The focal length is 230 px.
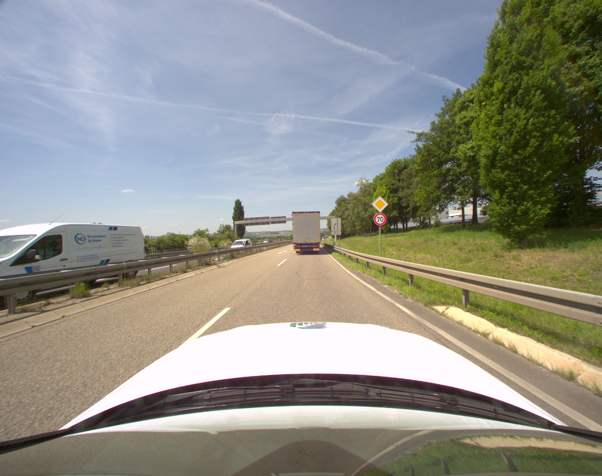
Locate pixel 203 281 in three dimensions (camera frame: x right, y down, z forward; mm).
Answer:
(-3830, 1669, 8510)

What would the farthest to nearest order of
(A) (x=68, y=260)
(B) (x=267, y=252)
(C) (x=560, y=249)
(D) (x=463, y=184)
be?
(B) (x=267, y=252) → (D) (x=463, y=184) → (C) (x=560, y=249) → (A) (x=68, y=260)

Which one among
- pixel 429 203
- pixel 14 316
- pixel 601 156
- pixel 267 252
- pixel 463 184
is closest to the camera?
pixel 14 316

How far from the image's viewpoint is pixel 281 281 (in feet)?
26.1

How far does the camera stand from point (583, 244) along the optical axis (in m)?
7.68

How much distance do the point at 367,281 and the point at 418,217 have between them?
96.9 feet

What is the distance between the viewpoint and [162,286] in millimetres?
7805

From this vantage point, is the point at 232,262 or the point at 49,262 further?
the point at 232,262

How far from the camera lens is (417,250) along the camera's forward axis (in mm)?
15019

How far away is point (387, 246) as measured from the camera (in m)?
20.3

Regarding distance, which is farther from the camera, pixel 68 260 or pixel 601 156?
pixel 601 156

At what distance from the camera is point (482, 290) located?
144 inches

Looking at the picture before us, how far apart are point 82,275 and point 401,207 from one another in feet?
143

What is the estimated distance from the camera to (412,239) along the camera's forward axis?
18.3m

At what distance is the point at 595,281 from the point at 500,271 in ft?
6.64

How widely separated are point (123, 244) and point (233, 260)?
6.92m

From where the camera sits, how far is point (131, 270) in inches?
290

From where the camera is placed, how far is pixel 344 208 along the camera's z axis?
55.6 meters

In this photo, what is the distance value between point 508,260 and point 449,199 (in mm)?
13560

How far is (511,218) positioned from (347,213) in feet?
145

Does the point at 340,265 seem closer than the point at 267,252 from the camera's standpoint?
Yes

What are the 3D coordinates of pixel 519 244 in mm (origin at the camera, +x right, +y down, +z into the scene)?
(8453, 322, 8890)

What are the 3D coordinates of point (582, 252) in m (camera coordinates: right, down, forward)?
(8.56, 0.49, 6.95)
